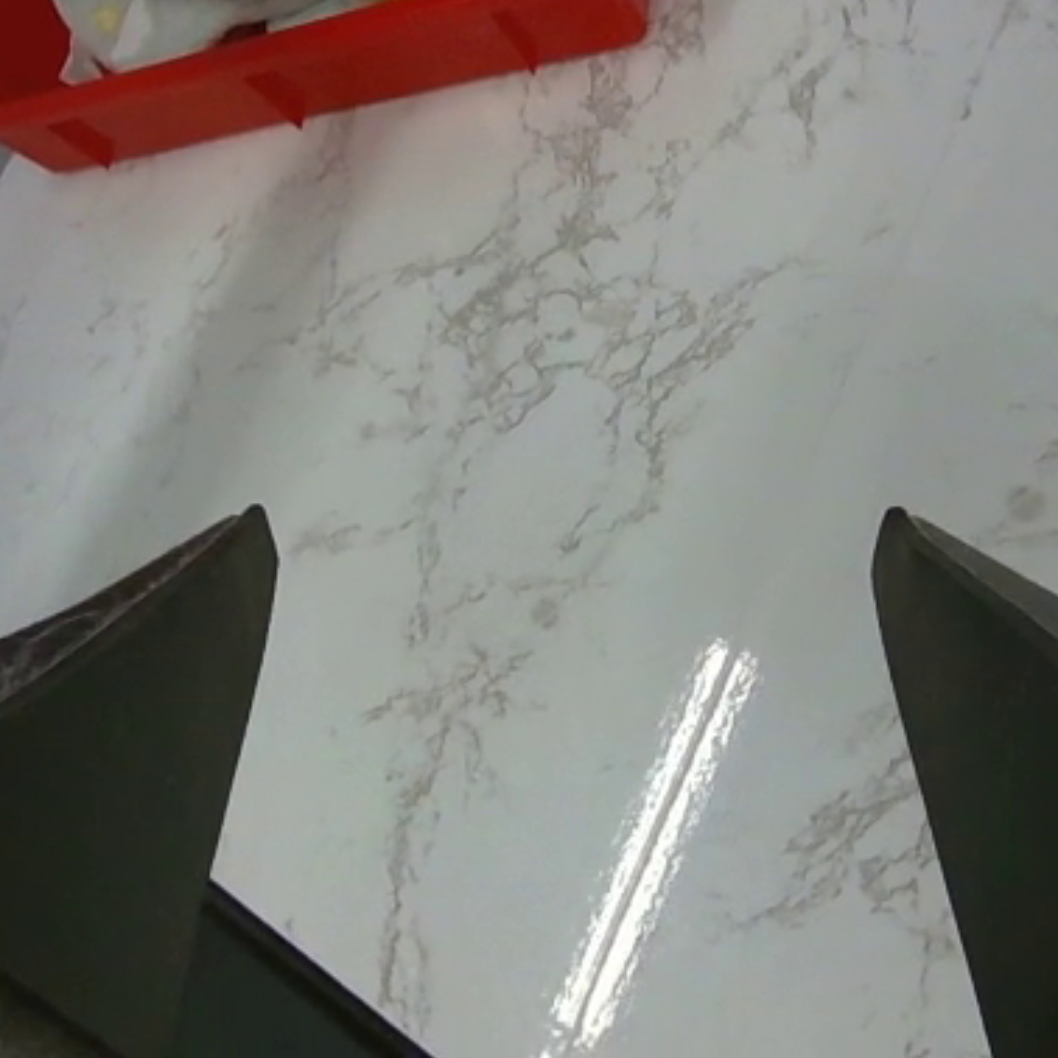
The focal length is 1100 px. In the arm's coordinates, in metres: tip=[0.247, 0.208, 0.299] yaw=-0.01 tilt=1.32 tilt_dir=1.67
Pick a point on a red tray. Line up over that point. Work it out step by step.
Red tray: at (572, 4)
Going straight down, the gripper lands at: (891, 754)
Offset right in the image ~ -0.096 m
Offset up in the image ~ 0.335 m
Image right, in the arm's axes = (cos(yaw), sin(yaw)) = (cos(-0.01), sin(-0.01)) = (1.000, -0.010)
Image up, in the arm's axes = (-sin(yaw), cos(yaw)) = (0.010, 1.000)
Move = offset right * image right + offset up * image up = -0.096 * (1.000, -0.010) + 0.335 * (0.010, 1.000) = (-0.093, 0.336) m
New position = tip + move = (0.247, 0.208) + (-0.093, 0.336) = (0.154, 0.544) m
Length of the move = sqrt((-0.093)**2 + 0.336**2) = 0.349 m
Already lined up (within 0.02 m)? 0.349 >= 0.02, so no
